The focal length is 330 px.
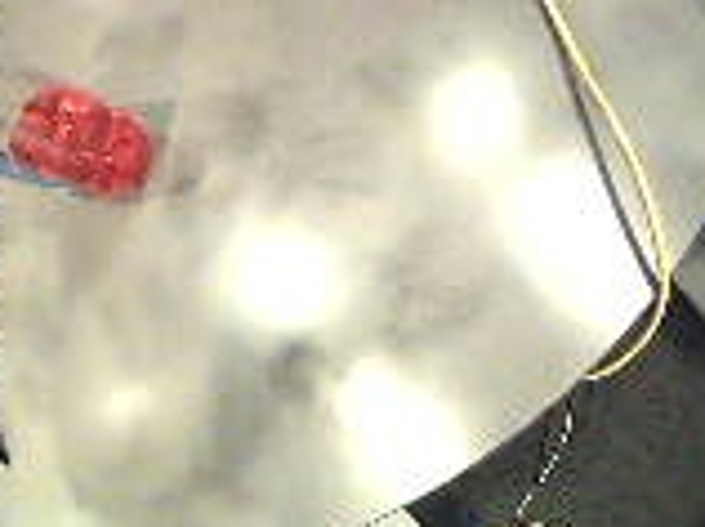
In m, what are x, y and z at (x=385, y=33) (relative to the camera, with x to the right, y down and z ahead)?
(0.024, -0.135, 0.173)

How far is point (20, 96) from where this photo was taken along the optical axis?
0.090 metres

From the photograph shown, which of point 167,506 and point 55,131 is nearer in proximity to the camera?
point 55,131

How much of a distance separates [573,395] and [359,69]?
0.979 meters

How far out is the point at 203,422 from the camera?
0.580 ft

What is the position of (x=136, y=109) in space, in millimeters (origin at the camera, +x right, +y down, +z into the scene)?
(-154, -111, 194)

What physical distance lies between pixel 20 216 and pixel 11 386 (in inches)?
6.49

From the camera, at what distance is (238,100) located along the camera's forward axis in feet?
0.601

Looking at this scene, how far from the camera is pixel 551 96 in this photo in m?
0.159

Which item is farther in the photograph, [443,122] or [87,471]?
[87,471]

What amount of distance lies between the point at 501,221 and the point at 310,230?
97 millimetres

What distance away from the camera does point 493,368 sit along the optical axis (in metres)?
0.158

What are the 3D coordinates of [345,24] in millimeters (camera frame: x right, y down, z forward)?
(0, -146, 177)

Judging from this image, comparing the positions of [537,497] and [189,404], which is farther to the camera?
[537,497]

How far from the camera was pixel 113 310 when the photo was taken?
0.189 meters

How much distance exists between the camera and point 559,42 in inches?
6.24

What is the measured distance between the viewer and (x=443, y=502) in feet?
2.541

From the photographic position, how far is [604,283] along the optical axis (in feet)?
0.497

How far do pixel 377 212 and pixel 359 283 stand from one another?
0.122ft

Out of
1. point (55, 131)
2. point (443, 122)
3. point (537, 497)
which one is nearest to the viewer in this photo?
point (55, 131)

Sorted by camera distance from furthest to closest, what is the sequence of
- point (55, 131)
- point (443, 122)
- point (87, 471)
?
point (87, 471) → point (443, 122) → point (55, 131)

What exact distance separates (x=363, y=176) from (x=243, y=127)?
0.080 m

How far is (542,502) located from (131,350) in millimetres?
1132
